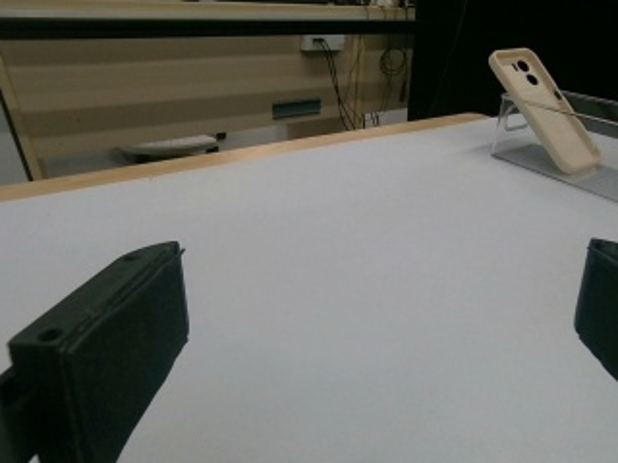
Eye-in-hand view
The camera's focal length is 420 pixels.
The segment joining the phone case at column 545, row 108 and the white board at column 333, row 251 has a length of 0.317 m.
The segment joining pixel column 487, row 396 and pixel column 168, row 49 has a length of 1.405 m.
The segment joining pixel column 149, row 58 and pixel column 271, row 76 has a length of 0.411 m.
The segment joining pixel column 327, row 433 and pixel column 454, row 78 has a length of 1.531 m.
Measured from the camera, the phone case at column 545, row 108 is 0.445 m away.
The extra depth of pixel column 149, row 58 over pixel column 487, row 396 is 1.122 m.
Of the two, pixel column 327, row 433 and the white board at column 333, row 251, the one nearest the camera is pixel column 327, row 433.
